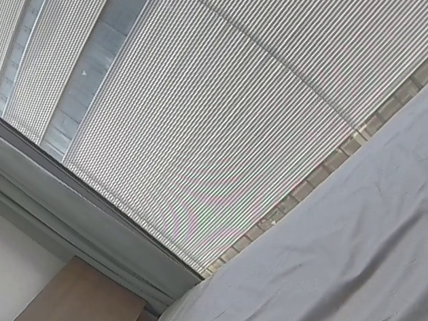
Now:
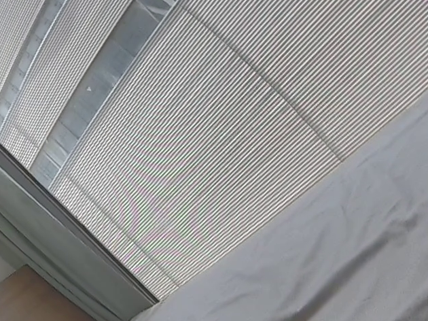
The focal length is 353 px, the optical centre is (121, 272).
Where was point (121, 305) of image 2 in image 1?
[170, 283]
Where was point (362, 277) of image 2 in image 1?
[405, 246]
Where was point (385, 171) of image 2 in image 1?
[410, 153]
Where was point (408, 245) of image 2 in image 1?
out of view
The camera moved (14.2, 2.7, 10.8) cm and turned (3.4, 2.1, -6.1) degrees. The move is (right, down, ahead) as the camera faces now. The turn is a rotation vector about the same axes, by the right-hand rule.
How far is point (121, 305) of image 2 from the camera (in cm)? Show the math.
Match in image 1: (170, 283)
Lens distortion: small
With the camera's turn undone = (170, 283) rotated by (-3.4, -2.1, 6.1) degrees = (155, 308)
Shift in x = 155 - 121 = 34 px
Pixels from centre = 155 - 121 = 34 px
Depth = (focal length * move right - pixels from centre * move ahead) / shift = (353 * 14.2 - 34 * 10.8) / 34 = (5012.6 - 367.2) / 34 = 4645.4 / 34 = 136.6 cm
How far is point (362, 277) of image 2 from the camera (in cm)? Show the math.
Match in image 1: (405, 246)
Lens distortion: too large to triangulate
Depth by eye ~ 36.9 cm
